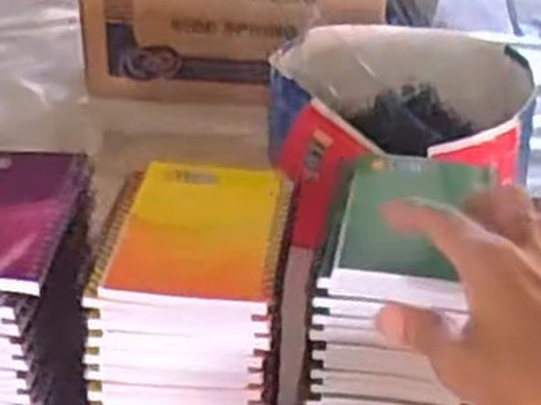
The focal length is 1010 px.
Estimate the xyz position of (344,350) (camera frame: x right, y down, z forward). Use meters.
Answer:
(0.038, 0.077, 0.521)

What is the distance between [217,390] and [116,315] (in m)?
0.066

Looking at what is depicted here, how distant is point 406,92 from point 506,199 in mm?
391

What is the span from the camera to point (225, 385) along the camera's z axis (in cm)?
51.0

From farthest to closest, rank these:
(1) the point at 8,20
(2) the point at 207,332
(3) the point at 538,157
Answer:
(1) the point at 8,20
(3) the point at 538,157
(2) the point at 207,332

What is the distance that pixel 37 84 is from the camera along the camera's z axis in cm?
105.4

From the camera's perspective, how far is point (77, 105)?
1030 millimetres

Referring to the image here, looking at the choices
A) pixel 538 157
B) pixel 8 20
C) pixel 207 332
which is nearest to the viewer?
pixel 207 332

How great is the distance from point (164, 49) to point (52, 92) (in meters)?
0.130

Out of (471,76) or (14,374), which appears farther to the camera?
(471,76)

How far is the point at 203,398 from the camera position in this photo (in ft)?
1.692

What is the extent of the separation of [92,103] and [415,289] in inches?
23.63

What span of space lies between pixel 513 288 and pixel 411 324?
67 mm

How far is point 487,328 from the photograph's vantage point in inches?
15.01

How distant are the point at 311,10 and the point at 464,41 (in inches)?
7.12

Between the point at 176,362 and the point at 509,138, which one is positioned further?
the point at 509,138

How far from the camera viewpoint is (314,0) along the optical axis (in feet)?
3.204

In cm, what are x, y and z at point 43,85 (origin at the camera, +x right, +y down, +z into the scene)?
(-22.8, -11.8, 105.4)

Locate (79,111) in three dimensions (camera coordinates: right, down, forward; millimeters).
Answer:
(-189, -90, 1028)

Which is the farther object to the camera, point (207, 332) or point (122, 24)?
point (122, 24)

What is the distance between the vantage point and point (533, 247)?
418 mm

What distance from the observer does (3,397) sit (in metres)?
0.526

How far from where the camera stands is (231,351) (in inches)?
19.61
